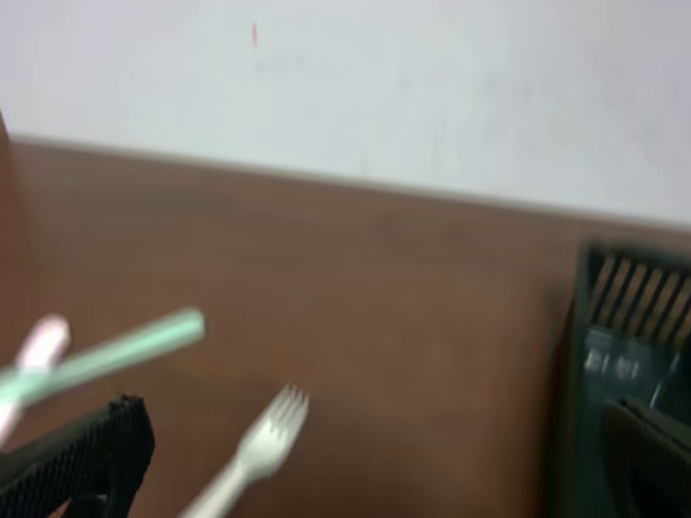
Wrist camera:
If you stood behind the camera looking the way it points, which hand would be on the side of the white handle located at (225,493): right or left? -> left
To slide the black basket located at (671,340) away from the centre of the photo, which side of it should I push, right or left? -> left
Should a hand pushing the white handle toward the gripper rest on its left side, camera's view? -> yes
